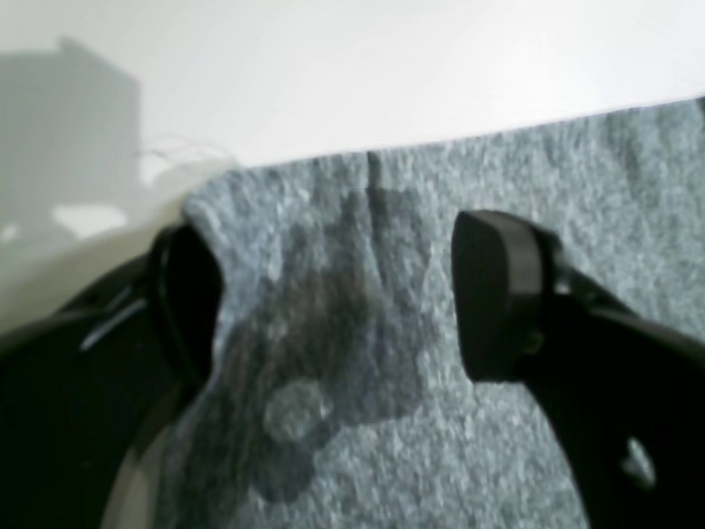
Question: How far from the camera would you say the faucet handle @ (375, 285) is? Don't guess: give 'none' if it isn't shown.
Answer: none

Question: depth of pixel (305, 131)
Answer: roughly 4.9 inches

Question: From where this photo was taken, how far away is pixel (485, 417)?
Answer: roughly 5.5 inches

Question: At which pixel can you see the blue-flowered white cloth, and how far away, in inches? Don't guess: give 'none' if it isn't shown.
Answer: none

